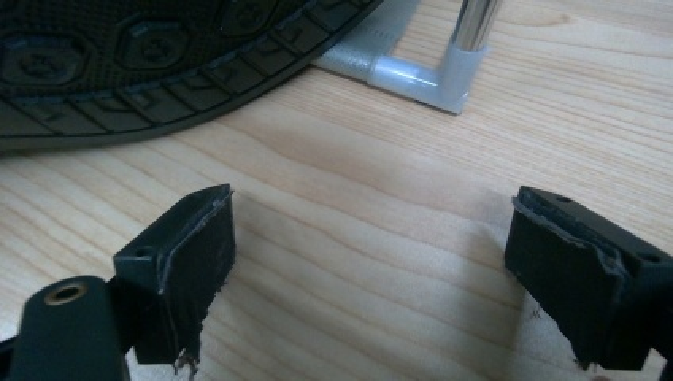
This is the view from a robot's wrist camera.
Which is further into the scene, the spot at pixel (x=64, y=53) or the spot at pixel (x=651, y=43)?
A) the spot at pixel (x=64, y=53)
B) the spot at pixel (x=651, y=43)
Answer:
B)
what depth is the spot at pixel (x=443, y=307) at
A) 94.7 centimetres
B) 44.3 centimetres
C) 9.7 centimetres
D) 20.7 centimetres
Answer:
C)
5 centimetres: is the spot at pixel (x=388, y=291) farther than that from the camera?
A) Yes
B) No
Answer:
A)
depth of the spot at pixel (x=508, y=327)
A) 9.4 centimetres
B) 37.3 centimetres
C) 18.7 centimetres
D) 4.7 centimetres
Answer:
A)
What is the distance between the spot at pixel (x=64, y=53) and the spot at pixel (x=508, y=327), measured point to point?
A) 12.9 centimetres
B) 6.3 centimetres
Answer:
A)
Between the spot at pixel (x=388, y=291) and the spot at pixel (x=488, y=75), what's the distance?
A) 9.6 centimetres
B) 20.9 centimetres
Answer:
A)
How far from the camera would you say the spot at pixel (x=176, y=326) is?
A) 6.3 centimetres
B) 3.6 centimetres
C) 2.0 centimetres
Answer:
A)
